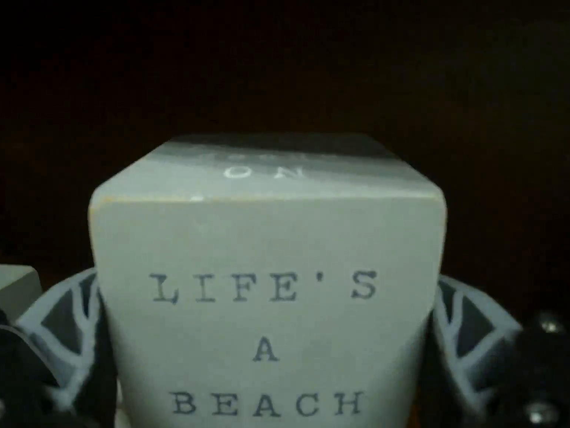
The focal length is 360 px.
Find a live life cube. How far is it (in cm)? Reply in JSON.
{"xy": [267, 266], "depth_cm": 8.0}
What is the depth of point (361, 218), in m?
0.078
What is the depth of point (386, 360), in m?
0.084
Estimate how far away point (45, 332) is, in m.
0.069
